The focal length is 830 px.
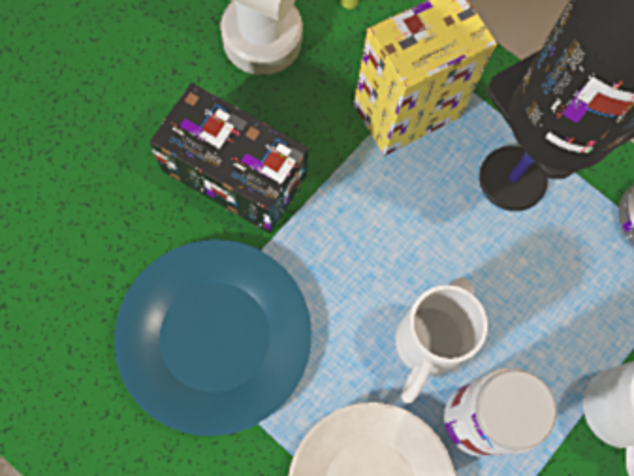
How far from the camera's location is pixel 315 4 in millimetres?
884

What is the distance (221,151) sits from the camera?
75.0cm

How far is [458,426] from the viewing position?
70.9cm

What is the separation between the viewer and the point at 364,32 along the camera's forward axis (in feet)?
2.88

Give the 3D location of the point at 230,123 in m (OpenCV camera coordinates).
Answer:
(-0.079, -0.105, 0.758)

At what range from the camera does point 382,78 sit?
72.8cm

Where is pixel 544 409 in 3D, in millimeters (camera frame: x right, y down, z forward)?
(176, 132, 640)

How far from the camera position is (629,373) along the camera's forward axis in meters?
0.69

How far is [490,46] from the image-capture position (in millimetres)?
701

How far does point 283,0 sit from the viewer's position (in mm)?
737

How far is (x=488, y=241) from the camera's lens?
819 millimetres
